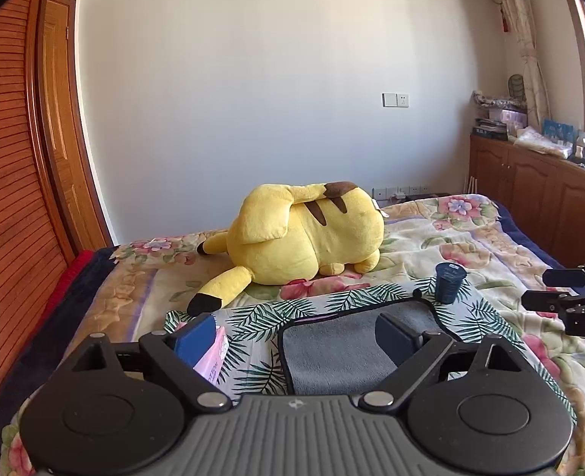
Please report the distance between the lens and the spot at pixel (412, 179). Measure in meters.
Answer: 1.66
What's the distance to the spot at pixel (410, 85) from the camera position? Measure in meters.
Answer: 1.41
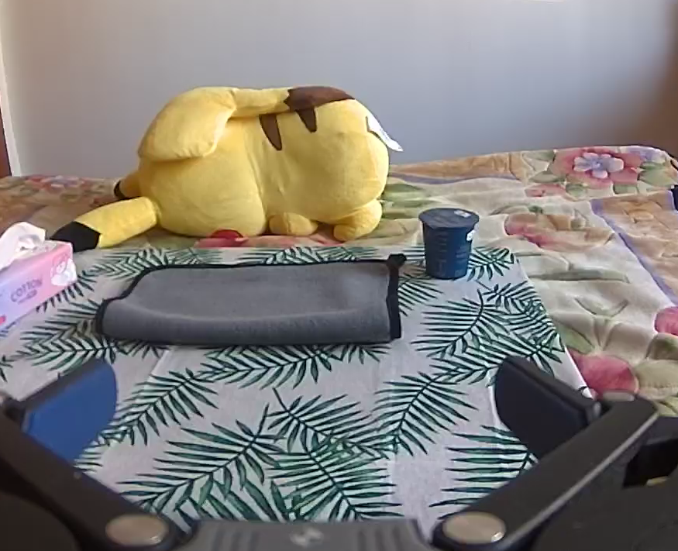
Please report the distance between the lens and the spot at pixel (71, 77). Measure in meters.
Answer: 1.79
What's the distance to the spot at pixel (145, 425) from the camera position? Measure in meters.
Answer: 0.41
